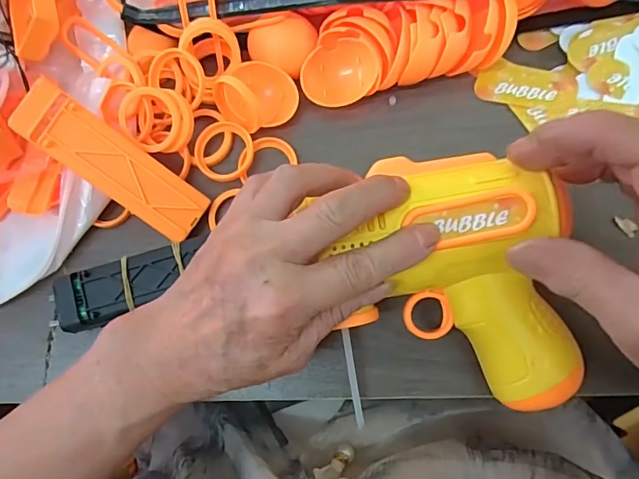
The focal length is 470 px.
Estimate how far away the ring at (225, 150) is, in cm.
28.3
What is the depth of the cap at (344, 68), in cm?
27.7
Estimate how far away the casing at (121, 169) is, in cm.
26.2
